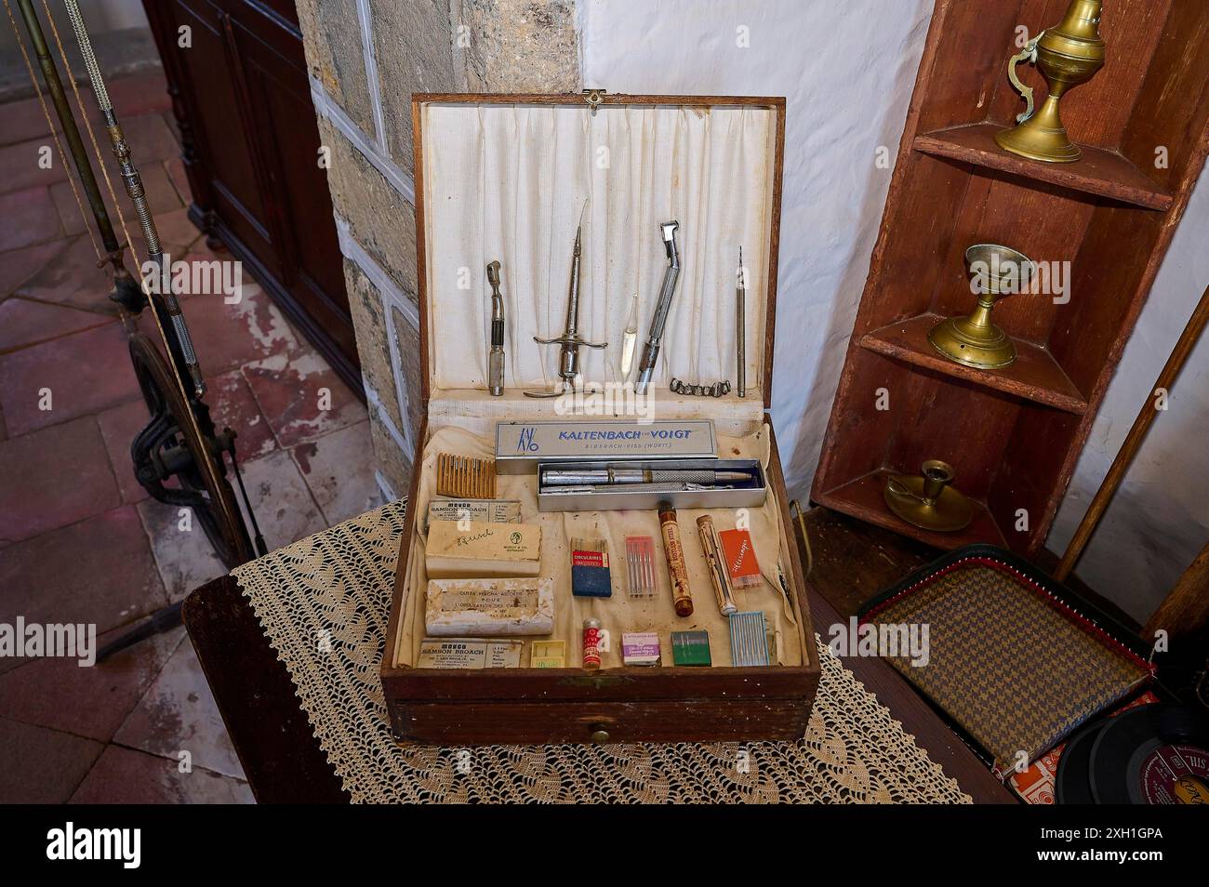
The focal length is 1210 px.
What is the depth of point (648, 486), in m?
0.958
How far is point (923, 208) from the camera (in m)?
1.085
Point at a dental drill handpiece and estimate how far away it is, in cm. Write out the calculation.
Pixel: (660, 310)
Opposite edges: (642, 393), (677, 221)
Size in pixels = √((677 - 642)² + (393 - 221)²) = 176 px
Real size ≈ 14.3 cm
Depth = focal length · real size / size in pixels = 1210 · 14.3 / 176 = 98.3 cm
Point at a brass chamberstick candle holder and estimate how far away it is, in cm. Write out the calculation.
Pixel: (929, 498)
Opposite edges: (886, 481), (972, 516)
Size in pixels = √((972 - 886)² + (516 - 481)²) = 93 px
Real size ≈ 9.3 cm
Depth = focal length · real size / size in pixels = 1210 · 9.3 / 93 = 121.0 cm
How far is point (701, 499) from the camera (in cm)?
96.1
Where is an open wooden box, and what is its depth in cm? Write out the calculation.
Pixel: (531, 234)
Opposite edges: (584, 99), (608, 737)
Size in pixels = √((608 - 584)² + (737 - 99)²) = 638 px
Real size ≈ 50.4 cm
Depth = focal length · real size / size in pixels = 1210 · 50.4 / 638 = 95.6 cm
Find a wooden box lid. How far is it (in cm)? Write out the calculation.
Pixel: (619, 210)
Opposite edges: (419, 246), (778, 232)
Size in pixels = √((778 - 419)² + (246 - 232)²) = 359 px
Real size ≈ 28.9 cm
Depth = focal length · real size / size in pixels = 1210 · 28.9 / 359 = 97.4 cm
